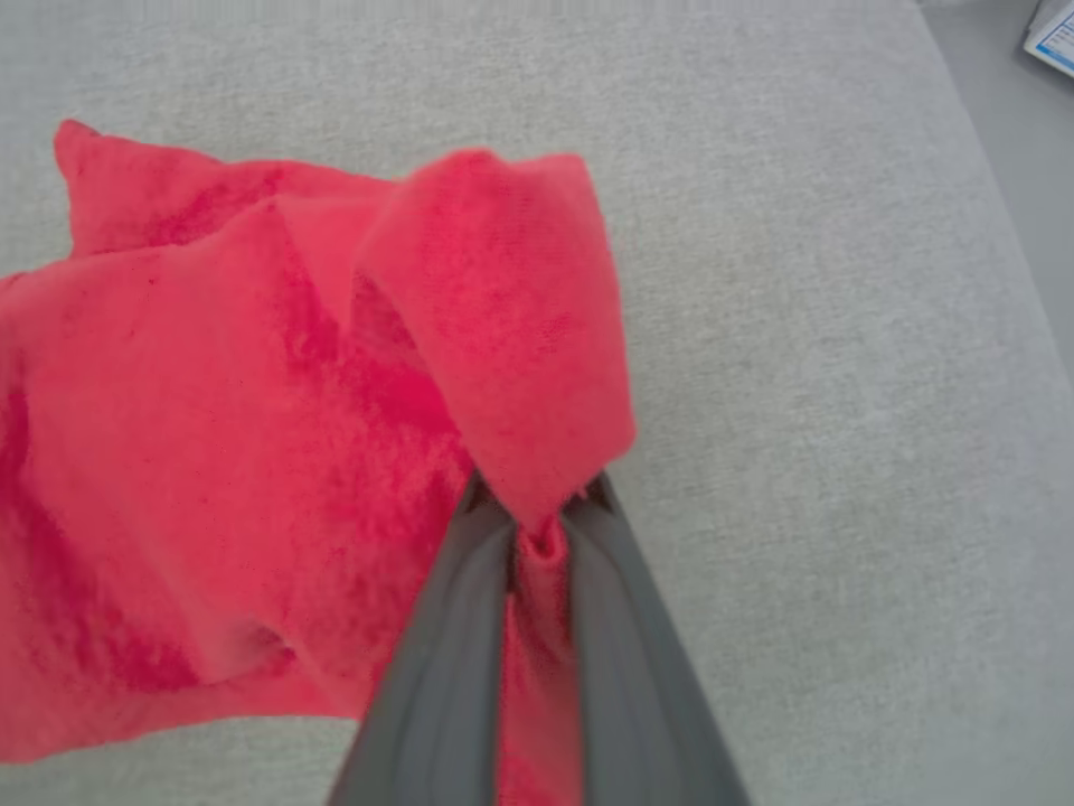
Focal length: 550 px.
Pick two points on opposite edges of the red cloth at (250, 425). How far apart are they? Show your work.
True size ~ 16.9 cm
Edges: (235, 714), (265, 162)
Size in the image = sqrt((265 - 235)**2 + (714 - 162)**2) = 553 px
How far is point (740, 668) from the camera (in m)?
0.169
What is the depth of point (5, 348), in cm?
14.2
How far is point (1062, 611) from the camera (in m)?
0.176
